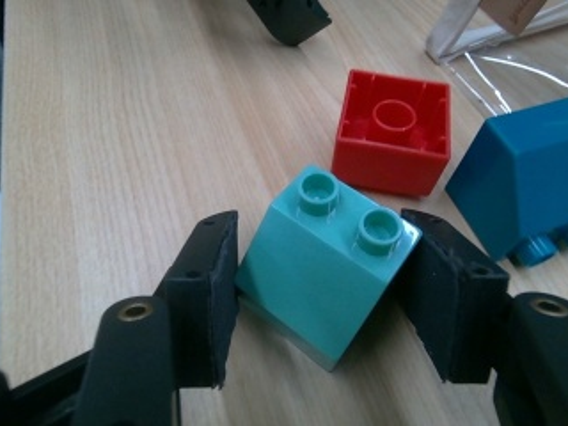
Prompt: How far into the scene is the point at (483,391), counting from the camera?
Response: approx. 9.4 centimeters

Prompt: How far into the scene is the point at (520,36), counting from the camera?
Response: approx. 16.6 centimeters

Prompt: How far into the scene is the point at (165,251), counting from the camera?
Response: approx. 11.5 centimeters

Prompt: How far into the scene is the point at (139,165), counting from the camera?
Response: approx. 13.2 centimeters

